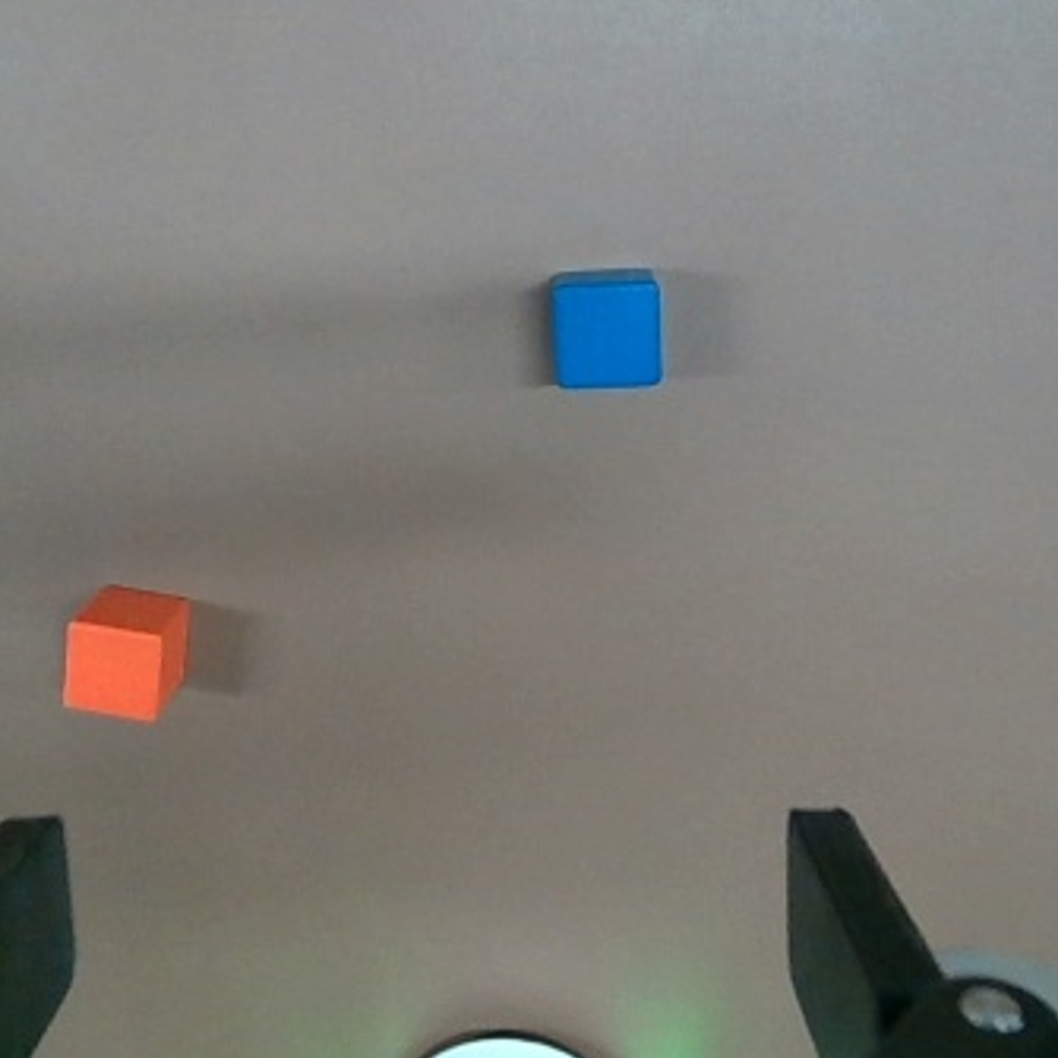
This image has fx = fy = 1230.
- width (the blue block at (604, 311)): 5.0 centimetres
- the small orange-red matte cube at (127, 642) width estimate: 5.9 centimetres
